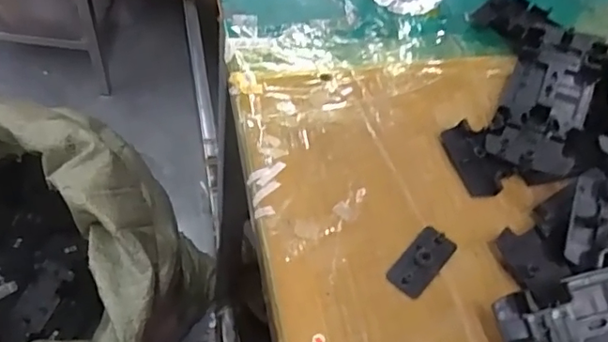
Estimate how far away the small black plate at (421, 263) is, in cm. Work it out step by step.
Opposite edges: (444, 234), (397, 290)
Real size ≈ 3.9 cm
Size in the image = √((444 - 397)² + (290 - 234)²) = 73 px
Focal length ≈ 560 px
Distance from the camera = focal length × real size / size in the image = 560 × 3.9 / 73 = 29.9 cm
